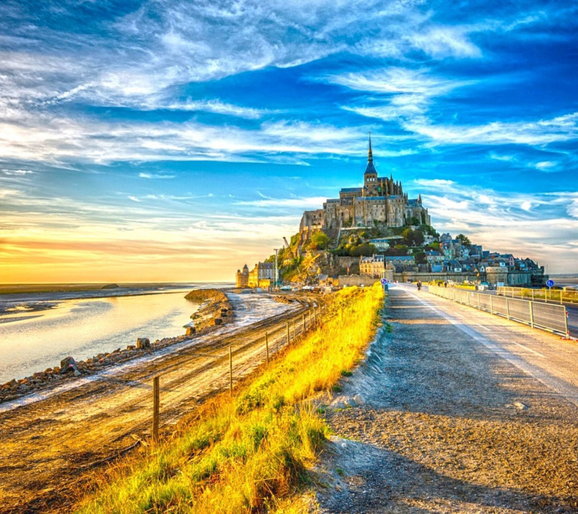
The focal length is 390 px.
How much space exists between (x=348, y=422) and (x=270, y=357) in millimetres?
12287

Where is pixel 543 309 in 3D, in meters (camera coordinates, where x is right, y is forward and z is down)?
(10.95, 16.75, 2.24)

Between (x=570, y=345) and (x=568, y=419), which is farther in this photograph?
(x=570, y=345)

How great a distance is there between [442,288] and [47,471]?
39697 millimetres

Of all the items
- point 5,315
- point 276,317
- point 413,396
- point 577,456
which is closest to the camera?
point 577,456

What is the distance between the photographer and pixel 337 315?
88.8 ft

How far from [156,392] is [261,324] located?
2722 centimetres

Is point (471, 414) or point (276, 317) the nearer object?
point (471, 414)

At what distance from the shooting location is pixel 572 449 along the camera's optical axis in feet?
16.9

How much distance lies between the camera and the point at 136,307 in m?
65.8

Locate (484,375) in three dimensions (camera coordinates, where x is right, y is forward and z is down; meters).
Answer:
(4.60, 9.16, 2.78)

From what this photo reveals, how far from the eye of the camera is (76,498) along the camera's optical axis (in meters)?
6.73

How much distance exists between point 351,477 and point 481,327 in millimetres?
15289

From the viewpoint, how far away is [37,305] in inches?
2997

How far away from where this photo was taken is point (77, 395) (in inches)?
563

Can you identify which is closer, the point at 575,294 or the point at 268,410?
the point at 268,410

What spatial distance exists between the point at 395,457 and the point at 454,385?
4.04 m

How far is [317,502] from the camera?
379 centimetres

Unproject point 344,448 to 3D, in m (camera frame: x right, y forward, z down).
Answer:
(0.72, 5.07, 2.49)

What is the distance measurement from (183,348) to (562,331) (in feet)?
63.0

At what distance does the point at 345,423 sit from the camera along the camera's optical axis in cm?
621

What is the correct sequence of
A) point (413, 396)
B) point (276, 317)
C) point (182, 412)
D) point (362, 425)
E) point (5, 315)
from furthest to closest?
point (5, 315)
point (276, 317)
point (182, 412)
point (413, 396)
point (362, 425)

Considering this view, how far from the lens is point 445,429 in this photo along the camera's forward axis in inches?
235
